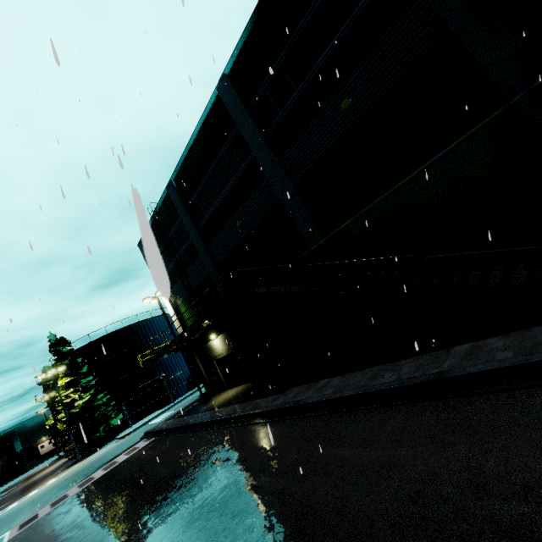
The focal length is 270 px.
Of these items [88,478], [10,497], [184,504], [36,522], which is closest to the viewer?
[184,504]

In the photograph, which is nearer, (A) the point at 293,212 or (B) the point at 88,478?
(A) the point at 293,212

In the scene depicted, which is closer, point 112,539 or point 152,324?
point 112,539

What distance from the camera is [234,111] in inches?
544

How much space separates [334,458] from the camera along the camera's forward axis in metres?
5.84

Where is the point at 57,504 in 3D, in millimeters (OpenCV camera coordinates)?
(-12292, 13412, 15578)

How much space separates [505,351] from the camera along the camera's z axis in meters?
5.76

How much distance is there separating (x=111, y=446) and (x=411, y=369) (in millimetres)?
32068

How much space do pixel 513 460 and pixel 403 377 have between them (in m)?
3.48

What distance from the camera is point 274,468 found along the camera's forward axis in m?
6.72

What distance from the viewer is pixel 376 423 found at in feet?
20.6

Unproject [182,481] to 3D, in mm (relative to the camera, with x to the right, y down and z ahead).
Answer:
(-2954, 7025, 9047)

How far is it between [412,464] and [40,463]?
9232 cm

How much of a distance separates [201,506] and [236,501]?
1290 millimetres

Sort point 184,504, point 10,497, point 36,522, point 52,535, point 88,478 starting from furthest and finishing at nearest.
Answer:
point 10,497 > point 88,478 > point 36,522 > point 52,535 > point 184,504

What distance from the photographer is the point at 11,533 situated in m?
14.8

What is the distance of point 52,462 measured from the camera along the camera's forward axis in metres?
49.7

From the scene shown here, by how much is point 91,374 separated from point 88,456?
8566 millimetres

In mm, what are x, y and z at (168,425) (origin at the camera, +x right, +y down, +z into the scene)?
(-7463, 11210, 19656)

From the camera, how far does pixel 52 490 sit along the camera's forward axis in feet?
68.6

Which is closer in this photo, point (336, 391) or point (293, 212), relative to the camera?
point (336, 391)

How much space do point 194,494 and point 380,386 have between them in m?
6.05

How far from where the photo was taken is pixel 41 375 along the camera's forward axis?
96.0ft
